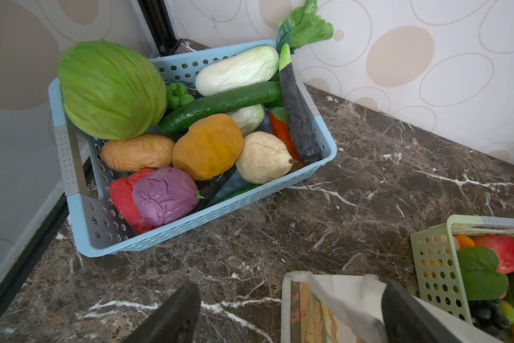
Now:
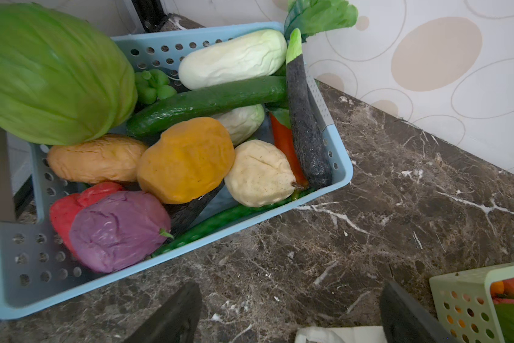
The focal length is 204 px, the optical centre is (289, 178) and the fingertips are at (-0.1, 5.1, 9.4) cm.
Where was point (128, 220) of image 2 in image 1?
[173, 184]
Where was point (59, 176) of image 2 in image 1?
[109, 167]
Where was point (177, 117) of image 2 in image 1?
[198, 116]
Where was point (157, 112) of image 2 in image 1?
[182, 113]
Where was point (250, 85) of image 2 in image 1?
[251, 89]
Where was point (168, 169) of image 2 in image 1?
[196, 151]
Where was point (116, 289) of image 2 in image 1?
[154, 256]
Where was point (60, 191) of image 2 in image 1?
[109, 179]
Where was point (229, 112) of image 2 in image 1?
[237, 111]
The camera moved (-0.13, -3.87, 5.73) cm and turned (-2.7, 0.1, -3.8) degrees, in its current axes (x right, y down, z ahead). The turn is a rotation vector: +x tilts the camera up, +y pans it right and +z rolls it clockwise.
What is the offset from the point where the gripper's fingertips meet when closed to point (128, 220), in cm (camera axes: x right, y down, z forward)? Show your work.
Same point in image 1: (173, 184)
Lens distortion: small
With the camera's turn undone = (173, 184) rotated by (2.7, -0.1, 3.8) degrees = (173, 167)
Shift in y = 167 − 220 = -53 px
Pixels from centre = 167 − 178 = -11 px
Depth = (focal length × move down − pixels from centre × move ahead) ÷ shift = (204 × (-3.87) − (-11) × 5.73) ÷ (-53) = (-789.48 − (-63.03)) ÷ (-53) = -726.45 ÷ (-53) = 13.7 cm
Right of the camera ≈ -10.8 cm
Down from the camera ≈ 2.6 cm
Offset = (right, down, depth) − fingertips = (-10.8, 2.6, 13.7) − (-0.1, 5.1, 9.4) = (-10.7, -2.5, 4.3) cm
If I closed now, would that point be between the fingertips? no
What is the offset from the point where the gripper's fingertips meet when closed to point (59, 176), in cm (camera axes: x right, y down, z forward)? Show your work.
Same point in image 1: (109, 167)
Lens distortion: small
With the camera's turn undone = (109, 167) rotated by (2.7, -0.1, 3.8) degrees = (109, 145)
Shift in x = 109 − 59 = 50 px
Pixels from centre = 109 − 289 = -180 px
Depth = (focal length × move right − pixels from centre × move ahead) ÷ shift = (204 × (-0.13) − (-180) × 5.73) ÷ 50 = (-26.52 − (-1031.4)) ÷ 50 = 1004.88 ÷ 50 = 20.1 cm
Right of the camera ≈ -22.8 cm
Down from the camera ≈ -0.2 cm
Offset = (right, down, depth) − fingertips = (-22.8, -0.2, 20.1) − (-0.1, 5.1, 9.4) = (-22.7, -5.3, 10.7) cm
If I closed now, would that point be between the fingertips? no
